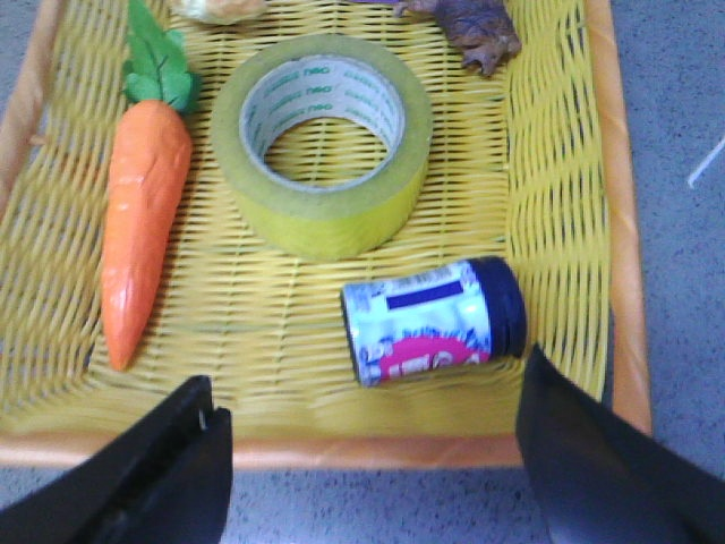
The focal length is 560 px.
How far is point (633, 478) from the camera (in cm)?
7.3
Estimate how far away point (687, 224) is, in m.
0.315
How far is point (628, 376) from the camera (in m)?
0.223
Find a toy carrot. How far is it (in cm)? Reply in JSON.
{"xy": [152, 142], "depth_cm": 29.8}
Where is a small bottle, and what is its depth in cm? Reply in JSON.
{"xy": [457, 314], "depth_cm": 24.2}
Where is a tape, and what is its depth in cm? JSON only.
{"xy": [306, 78], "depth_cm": 30.7}
